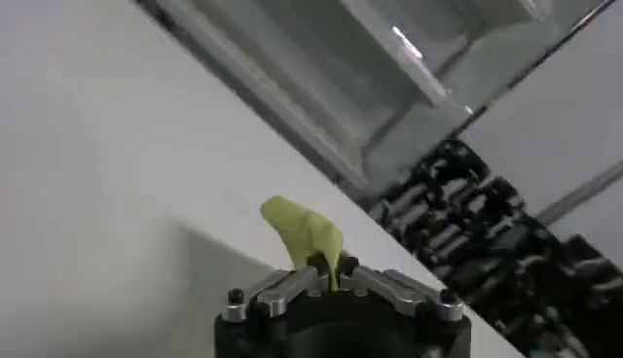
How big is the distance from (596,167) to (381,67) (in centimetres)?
131.3

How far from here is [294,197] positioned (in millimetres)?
460

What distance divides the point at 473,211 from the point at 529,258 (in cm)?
32.5

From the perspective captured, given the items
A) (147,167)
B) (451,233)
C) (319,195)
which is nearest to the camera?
(147,167)

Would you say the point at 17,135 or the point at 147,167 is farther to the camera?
the point at 147,167

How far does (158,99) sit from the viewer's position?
0.373 m

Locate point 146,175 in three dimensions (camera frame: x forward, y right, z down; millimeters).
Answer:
(277, -144, -7)

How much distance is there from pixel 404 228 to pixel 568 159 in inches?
43.85

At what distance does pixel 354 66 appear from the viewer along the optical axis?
129.2 cm

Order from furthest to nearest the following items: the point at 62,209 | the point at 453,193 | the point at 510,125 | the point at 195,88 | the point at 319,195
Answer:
the point at 510,125 → the point at 453,193 → the point at 319,195 → the point at 195,88 → the point at 62,209

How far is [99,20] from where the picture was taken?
39.9 centimetres

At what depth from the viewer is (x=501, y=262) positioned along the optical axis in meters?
1.398

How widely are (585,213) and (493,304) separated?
2.933 feet

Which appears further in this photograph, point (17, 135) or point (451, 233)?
point (451, 233)

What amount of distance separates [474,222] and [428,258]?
0.777ft

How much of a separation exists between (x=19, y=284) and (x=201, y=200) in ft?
0.516

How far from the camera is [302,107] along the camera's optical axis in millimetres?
1161

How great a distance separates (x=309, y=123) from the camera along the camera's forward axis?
1.066m

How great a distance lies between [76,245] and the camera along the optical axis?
194 mm

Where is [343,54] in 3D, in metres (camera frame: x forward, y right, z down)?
(1.276, 0.122, -0.510)

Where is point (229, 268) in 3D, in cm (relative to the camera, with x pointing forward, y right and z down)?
(27.4, -7.1, 7.3)

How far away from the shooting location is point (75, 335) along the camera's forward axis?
16.3cm

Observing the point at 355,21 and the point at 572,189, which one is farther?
the point at 572,189
